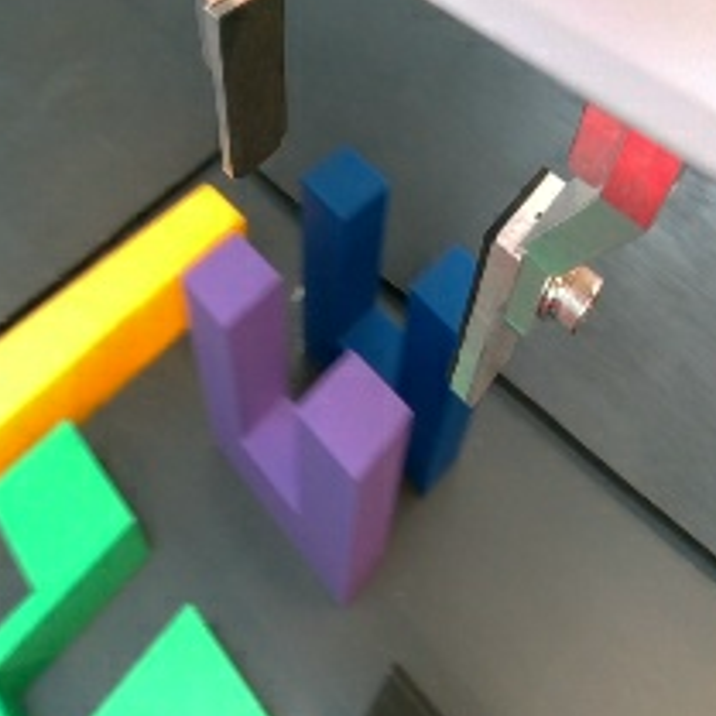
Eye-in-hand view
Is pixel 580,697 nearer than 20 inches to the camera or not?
yes
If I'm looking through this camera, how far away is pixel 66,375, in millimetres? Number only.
271
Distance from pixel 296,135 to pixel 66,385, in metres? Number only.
0.205
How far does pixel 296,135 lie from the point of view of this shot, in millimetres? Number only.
385
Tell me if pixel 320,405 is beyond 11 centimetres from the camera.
yes
